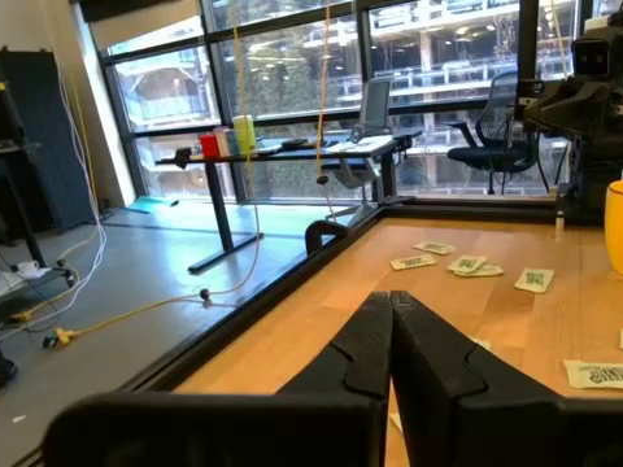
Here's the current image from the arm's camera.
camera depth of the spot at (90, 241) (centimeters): 413
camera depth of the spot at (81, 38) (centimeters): 432
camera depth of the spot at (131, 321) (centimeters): 253
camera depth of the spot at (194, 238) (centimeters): 380
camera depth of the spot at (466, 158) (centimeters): 290
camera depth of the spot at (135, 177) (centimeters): 478
